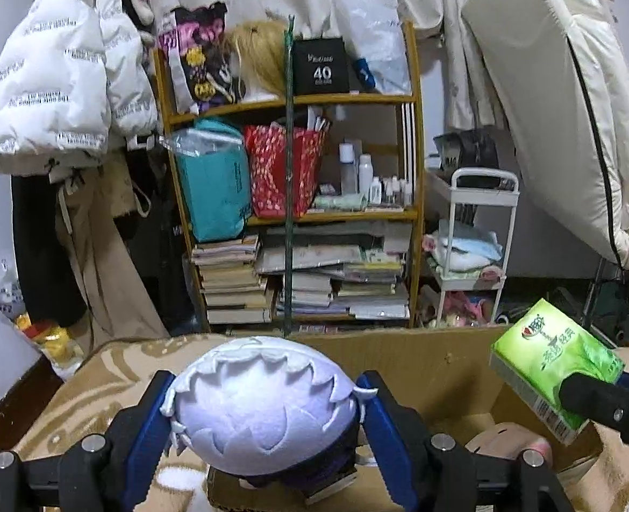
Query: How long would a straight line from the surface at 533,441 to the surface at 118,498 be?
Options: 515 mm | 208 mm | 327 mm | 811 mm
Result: 208 mm
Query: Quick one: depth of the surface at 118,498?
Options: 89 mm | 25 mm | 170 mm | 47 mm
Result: 47 mm
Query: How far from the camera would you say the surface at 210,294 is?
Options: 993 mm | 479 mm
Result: 993 mm
